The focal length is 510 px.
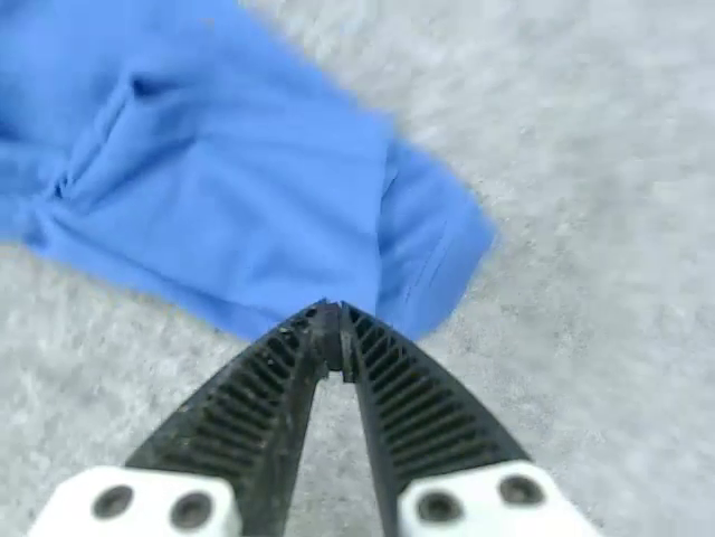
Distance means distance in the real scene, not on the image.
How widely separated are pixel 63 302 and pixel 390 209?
5.53 inches

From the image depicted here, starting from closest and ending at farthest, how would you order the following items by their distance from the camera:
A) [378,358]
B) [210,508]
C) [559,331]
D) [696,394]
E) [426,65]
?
1. [210,508]
2. [378,358]
3. [426,65]
4. [559,331]
5. [696,394]

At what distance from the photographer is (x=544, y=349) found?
0.271m

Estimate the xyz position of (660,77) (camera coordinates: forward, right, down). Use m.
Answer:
(0.254, 0.155, -0.092)

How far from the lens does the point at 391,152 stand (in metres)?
0.224

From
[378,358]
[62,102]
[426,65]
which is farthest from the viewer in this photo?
[426,65]

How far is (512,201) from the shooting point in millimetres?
248

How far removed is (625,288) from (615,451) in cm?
10.1

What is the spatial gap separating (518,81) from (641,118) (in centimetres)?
7.4

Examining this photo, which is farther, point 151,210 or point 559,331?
point 559,331

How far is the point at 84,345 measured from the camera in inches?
8.29

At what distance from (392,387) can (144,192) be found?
0.476 ft

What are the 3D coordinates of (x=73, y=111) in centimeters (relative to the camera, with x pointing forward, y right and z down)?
(19.0, -10.4, -5.6)

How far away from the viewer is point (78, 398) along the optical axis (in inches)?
8.48

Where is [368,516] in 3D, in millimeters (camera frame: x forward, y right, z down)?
(266, 9, 133)

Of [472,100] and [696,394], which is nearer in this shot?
[472,100]

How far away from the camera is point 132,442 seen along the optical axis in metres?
0.226

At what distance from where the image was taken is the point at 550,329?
269 millimetres

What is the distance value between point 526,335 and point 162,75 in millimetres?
210

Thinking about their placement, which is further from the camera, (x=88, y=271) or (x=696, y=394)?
(x=696, y=394)

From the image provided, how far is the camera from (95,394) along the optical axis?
0.217m

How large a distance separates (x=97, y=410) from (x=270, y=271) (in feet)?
0.310

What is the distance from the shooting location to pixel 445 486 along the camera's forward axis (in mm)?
76
